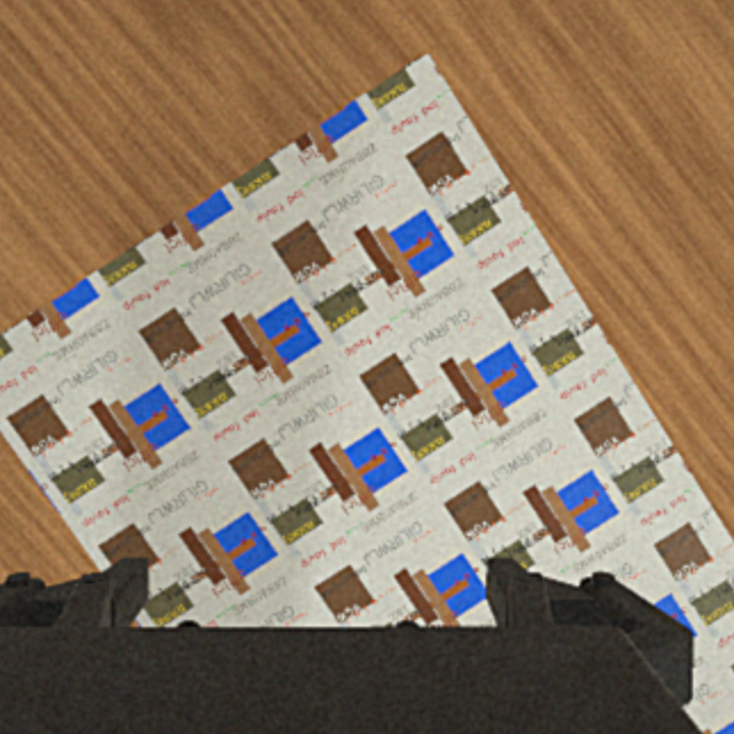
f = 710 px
(1) camera to the point at column 420, row 518 distance pls
(in cm) Format: JSON
Solution: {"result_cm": 27.9}
(2) Along the viewing direction, how far away is the point at column 263, row 17? (in cm) Format: JSON
Solution: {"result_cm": 24.9}
(3) Tell me how far into the scene the point at column 39, row 297 sits, measured from the camera. (in cm) Format: JSON
Solution: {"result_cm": 26.2}
(4) What depth would a depth sensor at the camera report for the point at column 475, row 393? (in cm) Format: JSON
Solution: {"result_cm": 27.2}
(5) How far off is the point at column 338, row 452 from whoever took this picture? (in cm) Format: JSON
Solution: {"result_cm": 27.4}
(6) Depth of the point at column 438, row 539 from the viewer? (in cm) Format: JSON
Solution: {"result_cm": 28.0}
(7) the depth at the point at column 313, row 468? (in cm) Format: JSON
Solution: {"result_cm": 27.5}
(8) Not the pixel distance, the real one: how far is the point at column 263, row 17 from the point at column 475, row 393? (in cm) Format: JSON
Solution: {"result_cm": 15.9}
